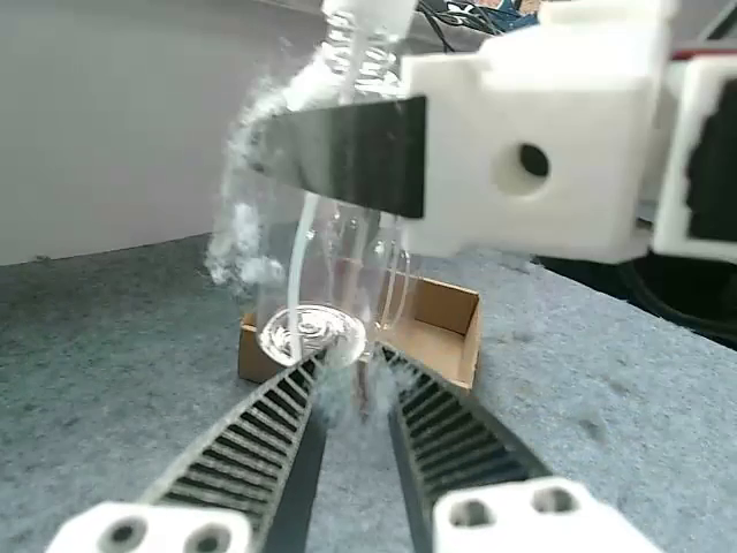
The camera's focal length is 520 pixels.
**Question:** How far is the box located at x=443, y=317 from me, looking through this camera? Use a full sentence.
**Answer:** From the viewpoint of this photo, the box located at x=443, y=317 is 45.5 centimeters away.

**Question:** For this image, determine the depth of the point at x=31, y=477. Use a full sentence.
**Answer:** Looking through the camera, the point at x=31, y=477 is about 25.6 centimeters away.

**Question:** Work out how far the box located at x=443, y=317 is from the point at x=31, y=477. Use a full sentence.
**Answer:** distance from the box located at x=443, y=317 to the point at x=31, y=477 is roughly 31.3 centimeters

